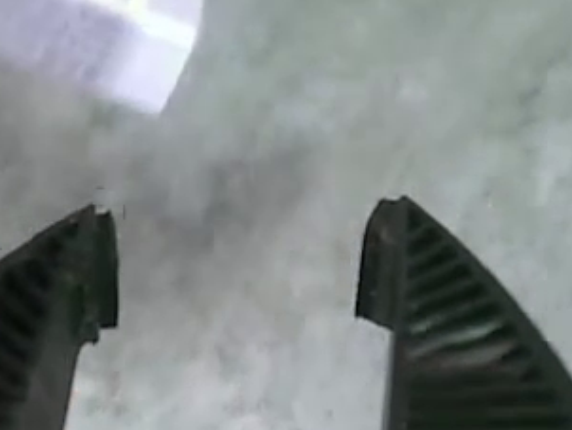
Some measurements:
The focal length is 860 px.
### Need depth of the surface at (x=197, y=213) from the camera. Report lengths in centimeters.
Approx. 15.2 centimetres

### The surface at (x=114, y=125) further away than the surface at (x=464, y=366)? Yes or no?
Yes

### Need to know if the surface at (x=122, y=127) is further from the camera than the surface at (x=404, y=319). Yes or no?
Yes

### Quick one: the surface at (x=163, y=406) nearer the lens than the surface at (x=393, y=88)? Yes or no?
No

